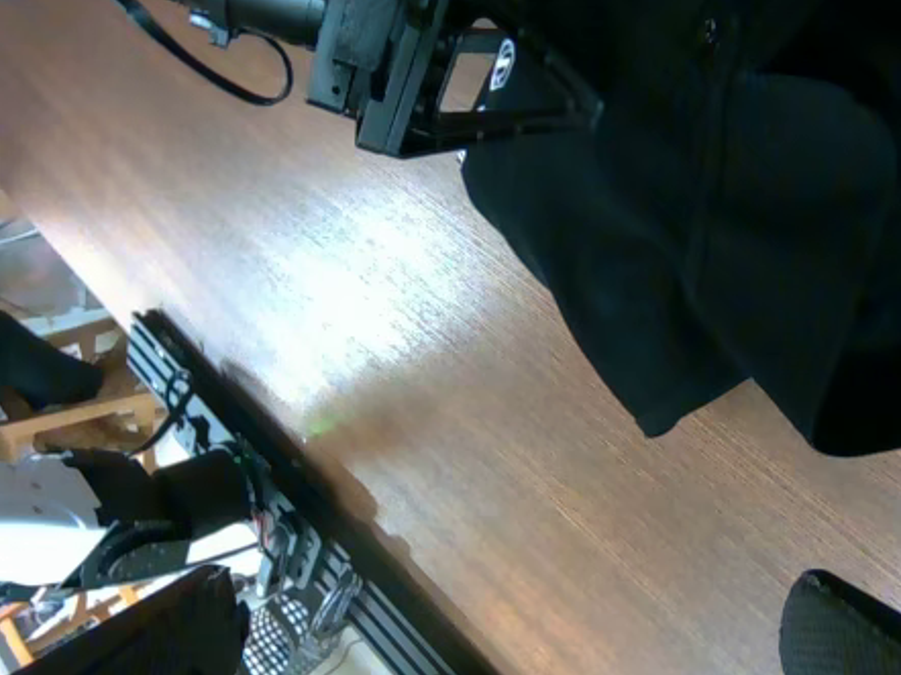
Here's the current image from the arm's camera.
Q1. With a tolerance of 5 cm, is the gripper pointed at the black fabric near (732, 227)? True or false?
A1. False.

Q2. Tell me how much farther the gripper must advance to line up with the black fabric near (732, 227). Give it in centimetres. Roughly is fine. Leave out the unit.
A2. 18

